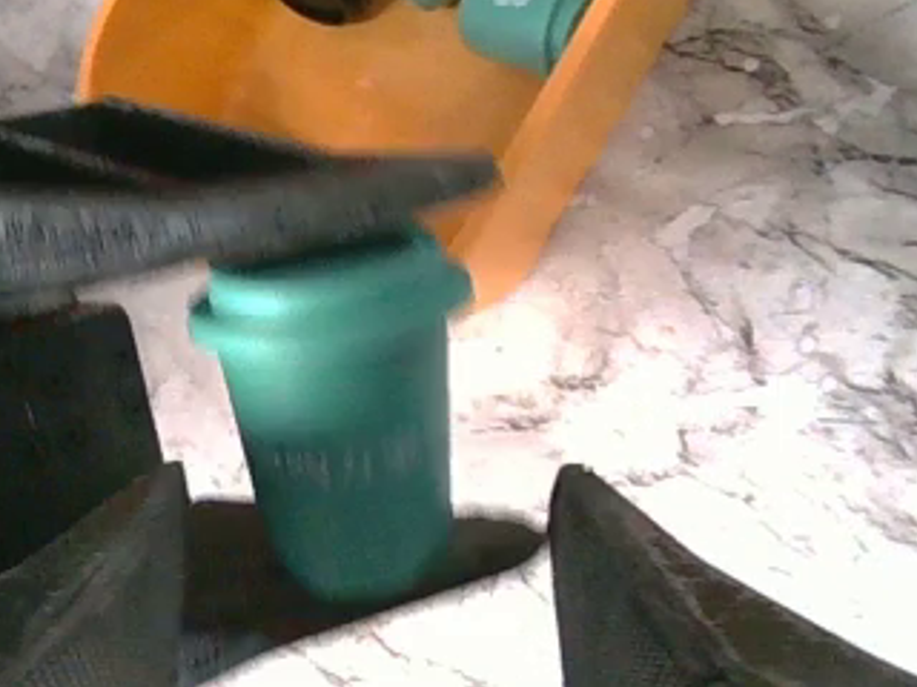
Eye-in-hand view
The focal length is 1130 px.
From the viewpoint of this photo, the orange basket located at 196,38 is 39 centimeters away.
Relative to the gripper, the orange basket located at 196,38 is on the left.
